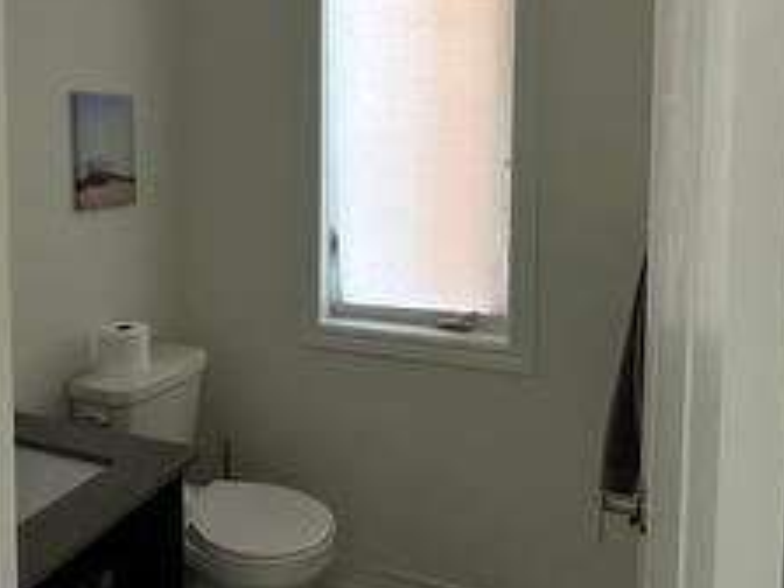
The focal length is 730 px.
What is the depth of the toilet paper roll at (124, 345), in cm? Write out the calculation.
Edges: (123, 320), (123, 378)
Physical span ≈ 16.0 cm
Span in pixels = 378 − 320 = 58 px
Depth = focal length × physical span / span in pixels = 730 × 16.0 / 58 = 201.4 cm
